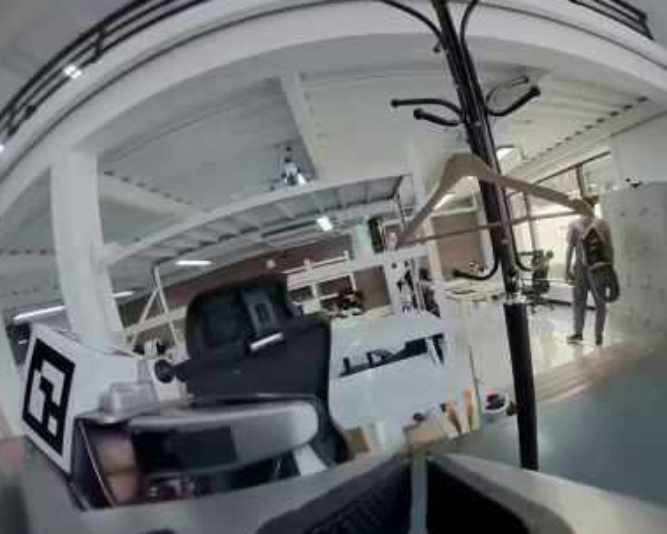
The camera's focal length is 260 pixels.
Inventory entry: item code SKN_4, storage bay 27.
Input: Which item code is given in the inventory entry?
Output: The item code in the entry is SKN_4.
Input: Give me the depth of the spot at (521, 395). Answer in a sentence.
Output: From the viewpoint of this photo, the spot at (521, 395) is 0.46 m away.
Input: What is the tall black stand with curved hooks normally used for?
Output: It is normally used for hanging up coats, hats and bags.
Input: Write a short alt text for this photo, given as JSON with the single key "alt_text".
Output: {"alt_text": "Wide-angle view of a bright white workspace with an office chair, a black stand and a person standing in the background"}
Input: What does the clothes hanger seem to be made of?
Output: Light-coloured wood
